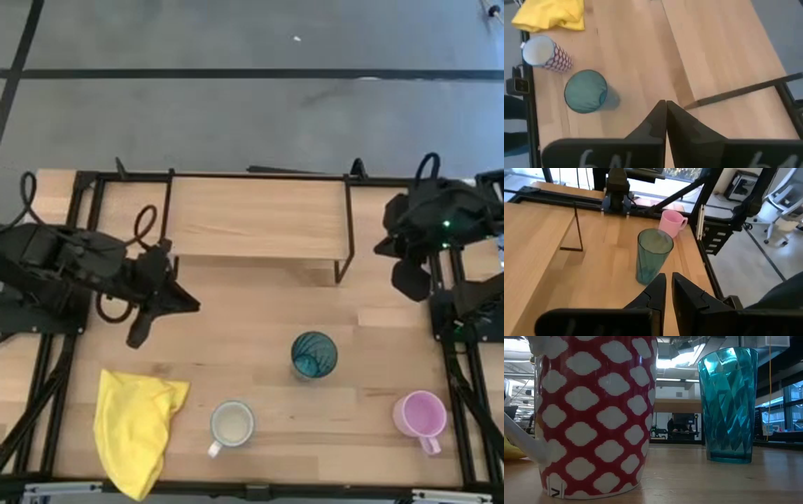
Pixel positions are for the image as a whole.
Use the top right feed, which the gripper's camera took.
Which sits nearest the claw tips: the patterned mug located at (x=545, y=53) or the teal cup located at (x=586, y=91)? teal cup
